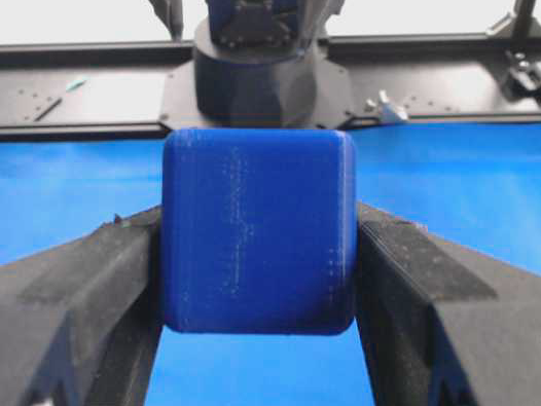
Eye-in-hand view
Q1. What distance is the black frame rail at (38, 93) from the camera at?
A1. About 29.2in

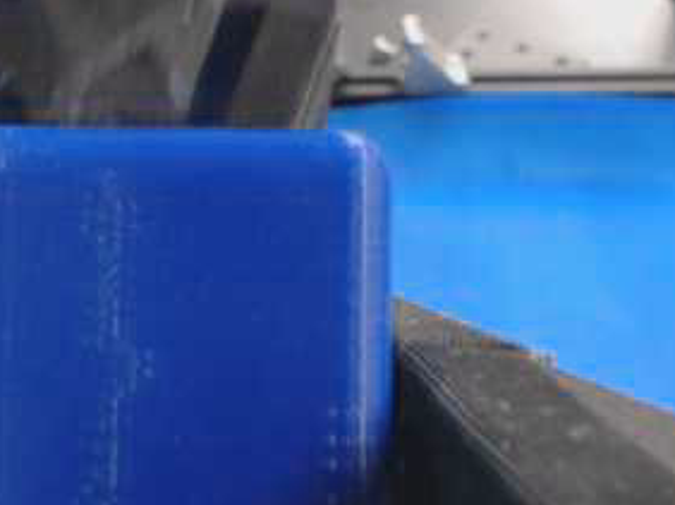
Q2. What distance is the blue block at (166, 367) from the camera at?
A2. About 5.4in

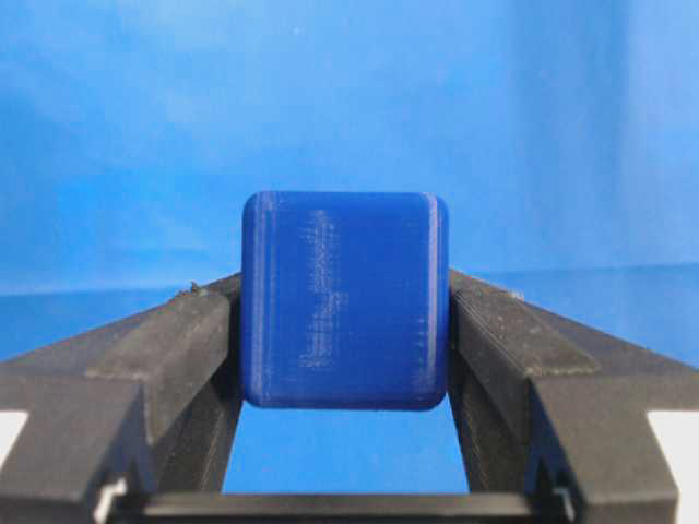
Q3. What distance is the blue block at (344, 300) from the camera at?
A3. About 5.0in

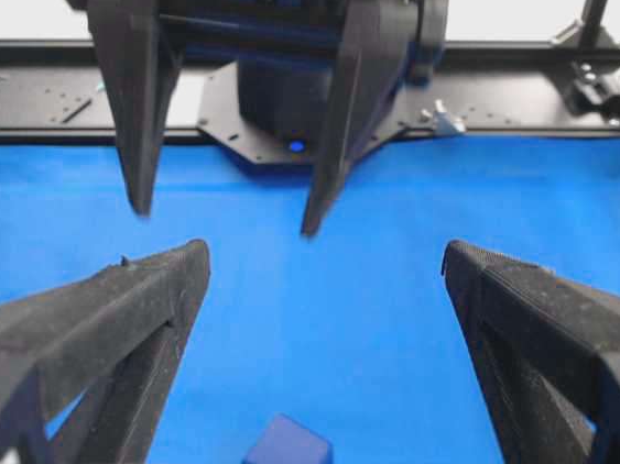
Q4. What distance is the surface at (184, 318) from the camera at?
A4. About 5.9in

